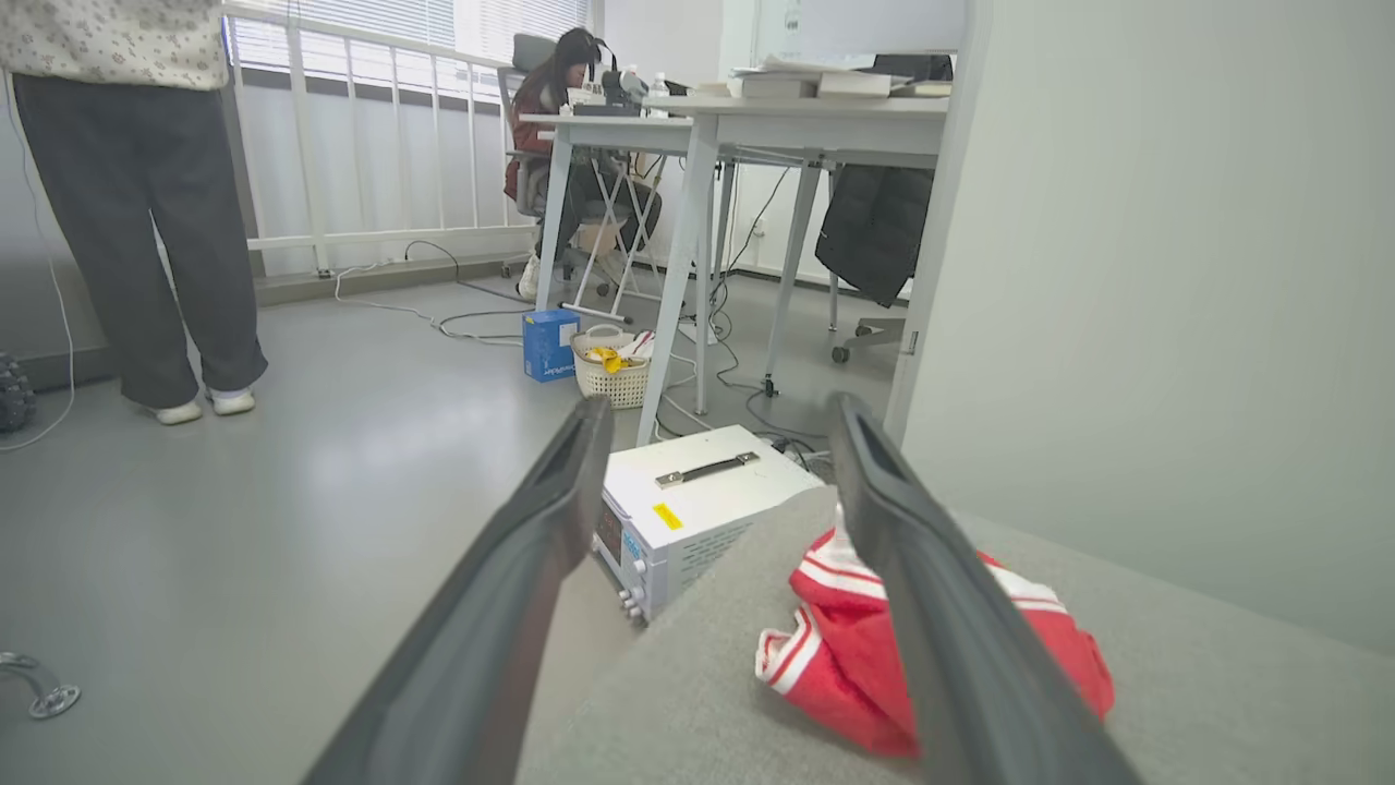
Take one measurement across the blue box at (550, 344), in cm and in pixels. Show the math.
Actual span ≈ 20.2 cm
Edges: (550, 310), (550, 381)
Apparent span = 381 - 310 = 71 px
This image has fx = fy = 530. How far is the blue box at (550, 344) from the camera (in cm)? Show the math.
Distance = focal length · actual span / apparent span = 530 · 20.2 / 71 = 150.8 cm
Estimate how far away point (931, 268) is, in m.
0.647
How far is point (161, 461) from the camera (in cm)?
103.8
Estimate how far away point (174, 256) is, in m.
1.047
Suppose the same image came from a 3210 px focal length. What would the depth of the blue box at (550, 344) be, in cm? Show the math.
Distance = focal length · actual span / apparent span = 3210 · 20.2 / 71 = 913.3 cm
